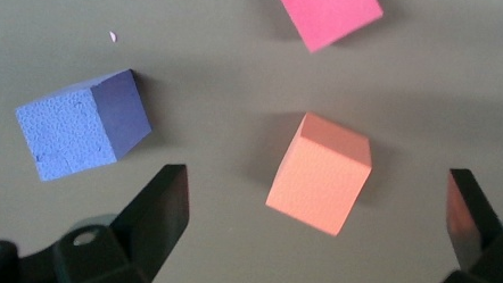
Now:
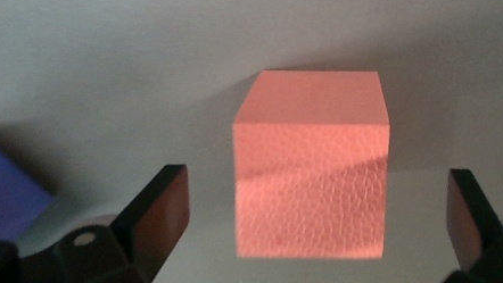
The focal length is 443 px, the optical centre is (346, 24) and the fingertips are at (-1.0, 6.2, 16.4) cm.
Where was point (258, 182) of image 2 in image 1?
[295, 170]
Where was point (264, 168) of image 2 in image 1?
[301, 164]
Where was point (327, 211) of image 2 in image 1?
[322, 199]
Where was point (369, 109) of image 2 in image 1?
[362, 156]
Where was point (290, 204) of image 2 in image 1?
[305, 188]
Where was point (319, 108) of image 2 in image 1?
[338, 145]
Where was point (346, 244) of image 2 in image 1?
[322, 220]
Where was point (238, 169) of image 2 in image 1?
[287, 158]
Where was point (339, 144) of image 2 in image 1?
[343, 168]
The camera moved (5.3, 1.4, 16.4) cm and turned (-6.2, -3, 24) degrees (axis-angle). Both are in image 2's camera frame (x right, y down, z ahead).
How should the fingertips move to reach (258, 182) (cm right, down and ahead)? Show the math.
Same point in image 1: (295, 170)
Lens distortion: small
Corrected for the turn = (295, 170) rotated by (6.2, 3, -24) degrees = (371, 123)
Disparity in x = 371 - 258 = 113 px
Pixels from centre = 371 - 346 = 25 px
Depth = (focal length * move right - pixels from centre * move ahead) / disparity = (443 * 5.3 - 25 * 16.4) / 113 = (2347.9 - 410) / 113 = 1937.9 / 113 = 17.1 cm
Right of the camera = (x - centre x) * depth / focal length = (258 - 346) * 17.1 / 443 = -3.4 cm
Down from the camera = (y - centre y) * depth / focal length = (182 - 24) * 17.1 / 443 = 6.1 cm
Offset = (right, down, depth) - fingertips = (-3.4, 6.1, 17.1) - (-1.0, 6.2, 16.4) = (-2.4, -0.1, 0.7) cm
Between the fingers? maybe
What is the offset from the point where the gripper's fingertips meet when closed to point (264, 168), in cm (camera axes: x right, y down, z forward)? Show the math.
Same point in image 1: (301, 164)
Lens distortion: small
Corrected for the turn = (301, 164) rotated by (6.2, 3, -24) degrees = (374, 115)
Disparity in x = 374 - 264 = 110 px
Pixels from centre = 374 - 346 = 28 px
Depth = (focal length * move right - pixels from centre * move ahead) / disparity = (443 * 5.3 - 28 * 16.4) / 110 = (2347.9 - 459.2) / 110 = 1888.7 / 110 = 17.2 cm
Right of the camera = (x - centre x) * depth / focal length = (264 - 346) * 17.2 / 443 = -3.2 cm
Down from the camera = (y - centre y) * depth / focal length = (168 - 24) * 17.2 / 443 = 5.6 cm
Offset = (right, down, depth) - fingertips = (-3.2, 5.6, 17.2) - (-1.0, 6.2, 16.4) = (-2.2, -0.6, 0.8) cm
Between the fingers? maybe
